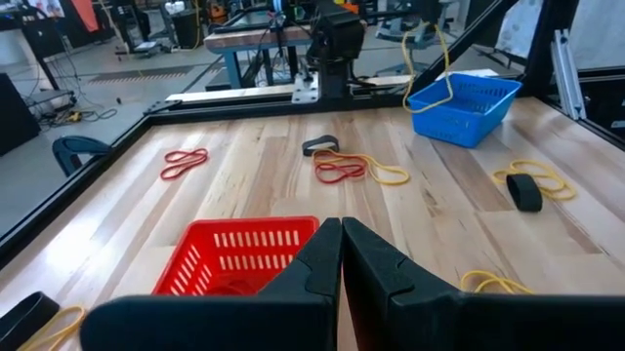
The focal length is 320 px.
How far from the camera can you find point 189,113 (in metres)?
0.611

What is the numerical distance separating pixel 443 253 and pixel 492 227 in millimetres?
65

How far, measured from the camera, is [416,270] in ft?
0.223

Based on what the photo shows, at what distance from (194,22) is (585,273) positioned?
6.070 metres

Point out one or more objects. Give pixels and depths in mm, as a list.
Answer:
- red basket [239,254]: 281 mm

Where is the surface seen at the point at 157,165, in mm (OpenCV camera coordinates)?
(-241, -20, 484)

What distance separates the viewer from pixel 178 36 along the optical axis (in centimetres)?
518.9

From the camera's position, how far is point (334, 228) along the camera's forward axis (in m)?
0.094

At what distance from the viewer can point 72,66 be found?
4506 mm

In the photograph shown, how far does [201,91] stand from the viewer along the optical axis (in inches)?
138.44

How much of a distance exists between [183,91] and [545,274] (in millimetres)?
3827

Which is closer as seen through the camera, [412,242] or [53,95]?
[412,242]

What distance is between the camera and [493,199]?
34.9 centimetres

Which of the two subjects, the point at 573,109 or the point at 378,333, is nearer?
the point at 378,333

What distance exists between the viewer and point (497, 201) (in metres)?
0.345

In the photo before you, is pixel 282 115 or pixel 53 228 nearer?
pixel 53 228

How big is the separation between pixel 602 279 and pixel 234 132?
51.0 cm

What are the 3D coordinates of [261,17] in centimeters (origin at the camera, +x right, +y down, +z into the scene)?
(-31.2, -94.4, 184.2)
